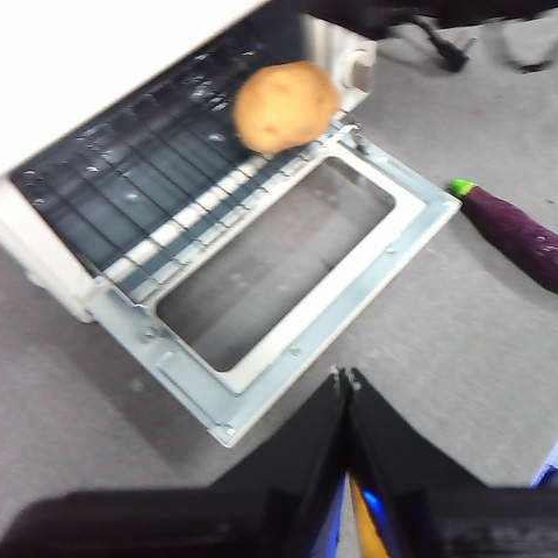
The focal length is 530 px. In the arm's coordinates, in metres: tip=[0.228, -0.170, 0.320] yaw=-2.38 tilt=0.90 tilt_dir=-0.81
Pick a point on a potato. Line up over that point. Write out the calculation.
Potato: pixel (286, 106)
Going straight down, the gripper lands at: (349, 536)
Gap right in the image ≈ -0.047 m
Gap up in the image ≈ 0.285 m
Image right, in the arm's axes = (cos(yaw), sin(yaw)) = (cos(-2.38), sin(-2.38)) = (-0.724, -0.690)
Image up, in the arm's axes = (-sin(yaw), cos(yaw)) = (0.690, -0.724)
Move = gap right * image right + gap up * image up = -0.047 * (-0.724, -0.690) + 0.285 * (0.690, -0.724) = (0.231, -0.174) m
Target = tip + move = (0.228, -0.170) + (0.231, -0.174) = (0.459, -0.344) m
Distance to move = sqrt(0.231^2 + (-0.174)^2) = 0.289 m
Lined up before the move (within 0.02 m)? 0.289 >= 0.02, so no
